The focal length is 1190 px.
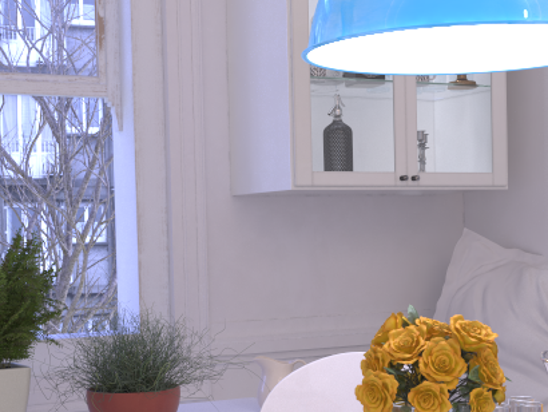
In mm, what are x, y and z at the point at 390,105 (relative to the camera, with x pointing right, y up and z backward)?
(359, 308, -3673)

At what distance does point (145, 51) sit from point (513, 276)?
140 centimetres

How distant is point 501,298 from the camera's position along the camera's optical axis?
388cm

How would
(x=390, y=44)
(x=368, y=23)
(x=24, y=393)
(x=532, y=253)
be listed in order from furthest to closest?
(x=532, y=253) > (x=24, y=393) > (x=390, y=44) > (x=368, y=23)

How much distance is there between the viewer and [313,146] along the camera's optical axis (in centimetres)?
353

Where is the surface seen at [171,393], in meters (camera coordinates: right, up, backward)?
(-0.25, -0.47, -2.91)

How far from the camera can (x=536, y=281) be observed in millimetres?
3848

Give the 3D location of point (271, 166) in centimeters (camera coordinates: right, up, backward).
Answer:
(-1, 12, -360)

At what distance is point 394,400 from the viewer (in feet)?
6.07

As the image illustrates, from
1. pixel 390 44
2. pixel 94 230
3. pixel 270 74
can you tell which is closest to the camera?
pixel 390 44

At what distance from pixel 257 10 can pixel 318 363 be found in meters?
1.46

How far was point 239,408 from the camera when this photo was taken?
3.29 meters

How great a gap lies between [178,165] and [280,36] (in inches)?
20.8

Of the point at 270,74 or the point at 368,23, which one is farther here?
the point at 270,74

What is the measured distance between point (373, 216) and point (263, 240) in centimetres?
44

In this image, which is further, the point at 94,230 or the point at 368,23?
the point at 94,230

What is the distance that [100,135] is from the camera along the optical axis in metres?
4.80

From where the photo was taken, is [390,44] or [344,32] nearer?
[344,32]

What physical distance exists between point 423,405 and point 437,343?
104 millimetres

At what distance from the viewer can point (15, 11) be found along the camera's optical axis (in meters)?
3.66

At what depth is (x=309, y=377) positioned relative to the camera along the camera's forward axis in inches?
101

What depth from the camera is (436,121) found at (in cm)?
376

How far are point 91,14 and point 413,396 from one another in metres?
2.32
